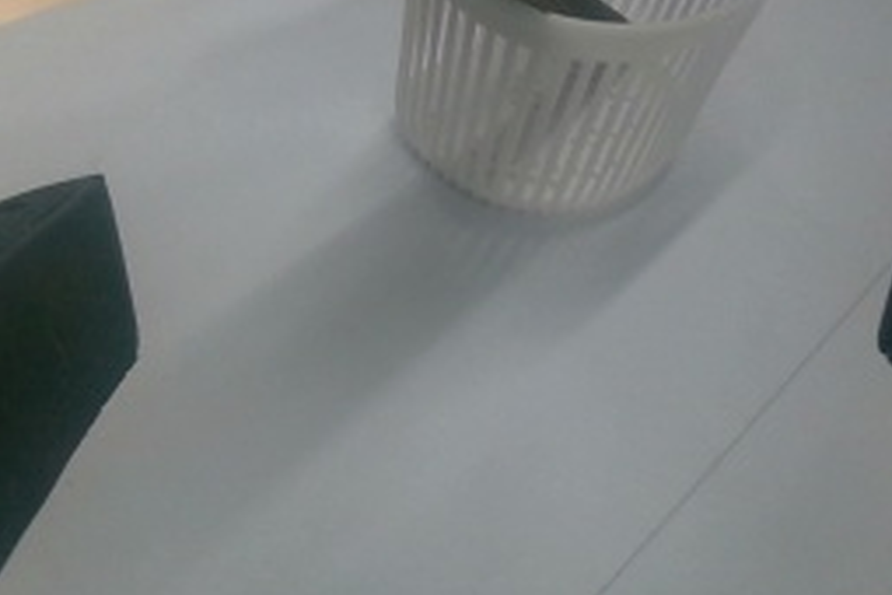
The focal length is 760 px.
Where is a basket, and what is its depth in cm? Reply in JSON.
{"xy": [547, 103], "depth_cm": 23.0}
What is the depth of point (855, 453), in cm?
25.1
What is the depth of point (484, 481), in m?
0.23
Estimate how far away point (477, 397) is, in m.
0.24
